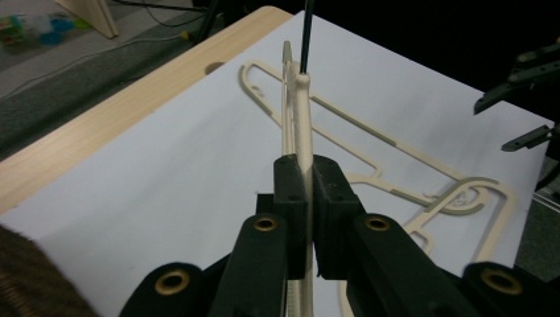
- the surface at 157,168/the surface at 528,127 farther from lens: The surface at 528,127
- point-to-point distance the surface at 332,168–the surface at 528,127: 53.1 cm
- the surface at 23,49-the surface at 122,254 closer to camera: The surface at 122,254
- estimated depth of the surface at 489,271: 5.8 cm
